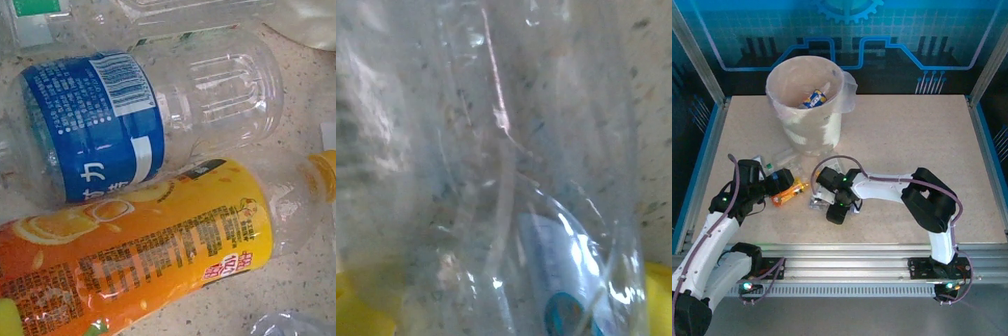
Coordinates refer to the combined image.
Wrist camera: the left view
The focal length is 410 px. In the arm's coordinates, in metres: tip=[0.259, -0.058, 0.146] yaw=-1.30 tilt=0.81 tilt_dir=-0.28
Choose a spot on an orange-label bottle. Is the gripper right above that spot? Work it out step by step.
Orange-label bottle: pixel (130, 257)
Spot straight below the gripper: (126, 291)
Offset right in the image ~ 0.002 m
Offset up in the image ~ 0.013 m
Image right, in the arm's axes = (cos(yaw), sin(yaw)) = (cos(-1.30), sin(-1.30)) = (0.267, -0.964)
Image up, in the arm's axes = (-sin(yaw), cos(yaw)) = (0.964, 0.267)
Move = offset right * image right + offset up * image up = 0.002 * (0.267, -0.964) + 0.013 * (0.964, 0.267) = (0.013, 0.002) m
New position = tip + move = (0.259, -0.058) + (0.013, 0.002) = (0.272, -0.056) m
Distance to move = sqrt(0.013**2 + 0.002**2) = 0.013 m
Lined up (within 0.02 m)? 0.013 < 0.02, so yes
